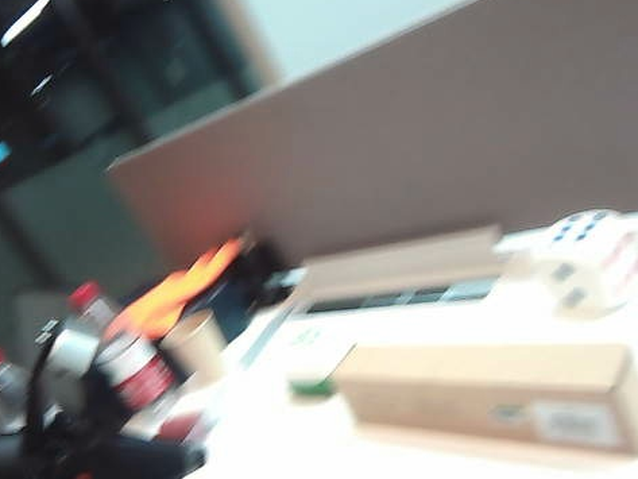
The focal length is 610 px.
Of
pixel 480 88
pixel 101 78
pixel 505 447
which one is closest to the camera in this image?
pixel 505 447

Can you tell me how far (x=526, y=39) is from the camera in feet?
2.312

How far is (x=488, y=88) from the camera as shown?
755mm

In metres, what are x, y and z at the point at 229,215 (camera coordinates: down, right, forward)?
(-0.045, -0.164, 1.126)

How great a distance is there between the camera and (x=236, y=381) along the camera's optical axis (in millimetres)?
893

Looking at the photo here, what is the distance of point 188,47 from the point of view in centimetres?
410.1

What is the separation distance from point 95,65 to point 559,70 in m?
3.698

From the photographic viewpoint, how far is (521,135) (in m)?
0.768

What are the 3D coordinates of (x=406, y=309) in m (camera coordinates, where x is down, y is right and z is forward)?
(0.098, 0.122, 0.854)

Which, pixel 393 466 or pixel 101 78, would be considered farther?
pixel 101 78

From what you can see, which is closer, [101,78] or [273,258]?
[273,258]

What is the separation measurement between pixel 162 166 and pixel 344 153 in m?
0.398

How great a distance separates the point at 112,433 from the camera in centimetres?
40.1

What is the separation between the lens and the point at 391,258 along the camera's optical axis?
0.949 meters

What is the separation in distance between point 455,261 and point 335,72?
31.4cm

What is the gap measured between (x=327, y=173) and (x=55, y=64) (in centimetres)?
340.0

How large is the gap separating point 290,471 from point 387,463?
115 mm

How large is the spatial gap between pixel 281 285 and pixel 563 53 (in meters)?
0.615

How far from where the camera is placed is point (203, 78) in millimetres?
4165

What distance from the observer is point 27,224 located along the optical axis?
3.778 meters

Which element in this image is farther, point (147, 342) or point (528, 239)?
point (147, 342)

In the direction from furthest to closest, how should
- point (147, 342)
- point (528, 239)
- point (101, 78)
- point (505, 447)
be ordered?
point (101, 78), point (147, 342), point (528, 239), point (505, 447)

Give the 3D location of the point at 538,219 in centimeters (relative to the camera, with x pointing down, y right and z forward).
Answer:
(-2.6, 28.9, 82.1)
